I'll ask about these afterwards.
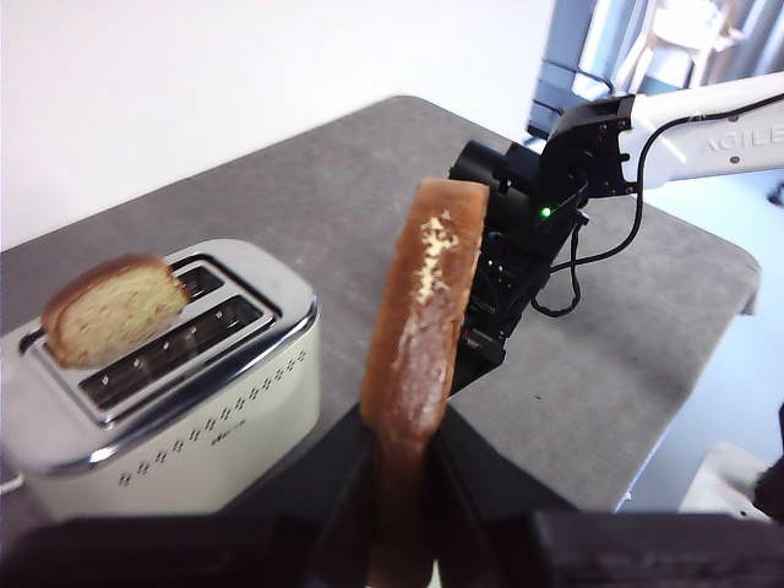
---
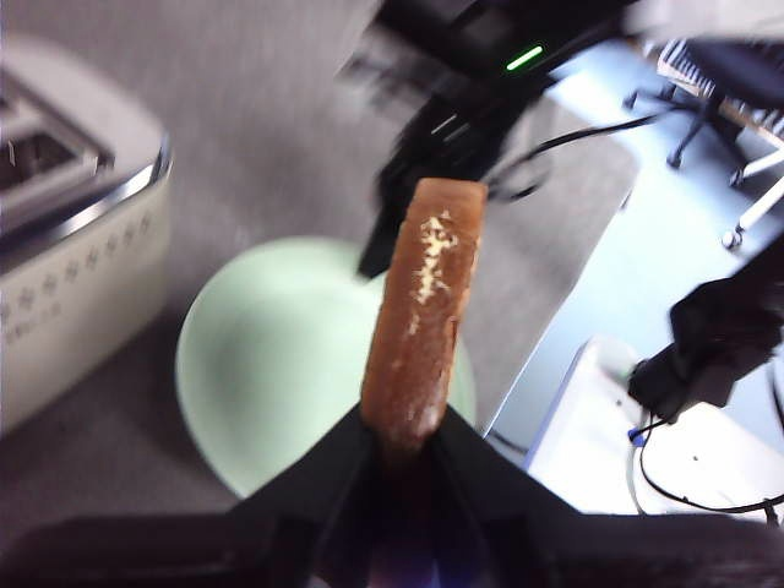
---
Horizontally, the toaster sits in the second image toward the left.
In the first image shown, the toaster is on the left.
